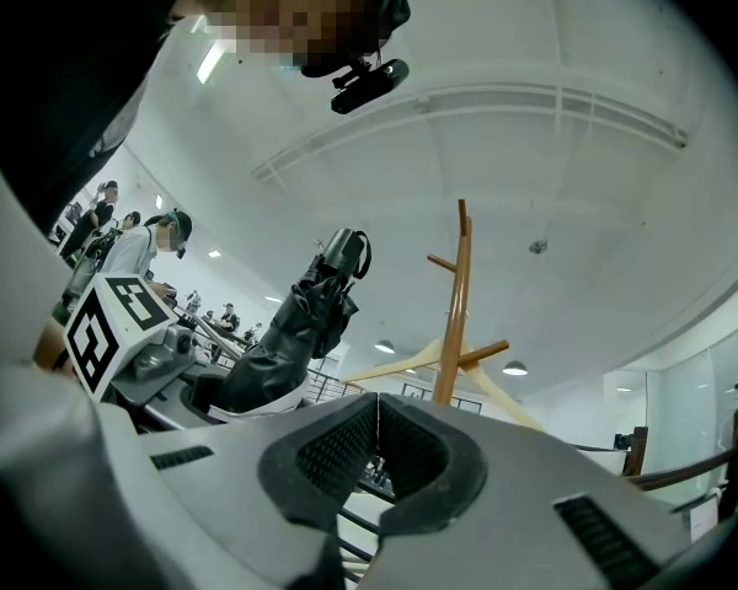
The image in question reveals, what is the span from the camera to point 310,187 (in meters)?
2.801

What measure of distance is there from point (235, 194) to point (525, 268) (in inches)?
212.46

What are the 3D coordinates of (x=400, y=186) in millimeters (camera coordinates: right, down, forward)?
(421, -1505, 2328)

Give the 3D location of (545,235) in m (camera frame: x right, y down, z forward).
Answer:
(2.431, -0.843, 1.894)

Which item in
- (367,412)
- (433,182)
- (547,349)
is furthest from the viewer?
(547,349)

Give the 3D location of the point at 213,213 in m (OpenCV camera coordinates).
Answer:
(-3.369, -1.766, 3.180)

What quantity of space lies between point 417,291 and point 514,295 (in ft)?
6.583

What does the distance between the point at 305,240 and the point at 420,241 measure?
8.027 ft

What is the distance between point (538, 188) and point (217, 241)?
231.80 inches

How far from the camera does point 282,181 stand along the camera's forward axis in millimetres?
2753

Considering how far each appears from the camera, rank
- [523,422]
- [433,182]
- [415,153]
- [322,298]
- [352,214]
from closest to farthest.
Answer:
[322,298] < [523,422] < [415,153] < [433,182] < [352,214]

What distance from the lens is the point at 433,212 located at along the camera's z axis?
8.091ft

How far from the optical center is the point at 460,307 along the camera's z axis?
330 mm

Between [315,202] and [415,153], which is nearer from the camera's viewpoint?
[415,153]

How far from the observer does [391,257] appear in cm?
353.6

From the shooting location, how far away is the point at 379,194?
2554 millimetres

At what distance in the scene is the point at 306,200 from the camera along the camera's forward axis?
10.117 feet

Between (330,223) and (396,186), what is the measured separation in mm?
1531

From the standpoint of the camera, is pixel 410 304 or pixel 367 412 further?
pixel 410 304

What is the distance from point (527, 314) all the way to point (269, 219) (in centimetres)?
570.6

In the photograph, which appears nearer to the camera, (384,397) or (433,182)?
(384,397)

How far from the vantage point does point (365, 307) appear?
5.267m

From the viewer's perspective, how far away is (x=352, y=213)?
302.3cm
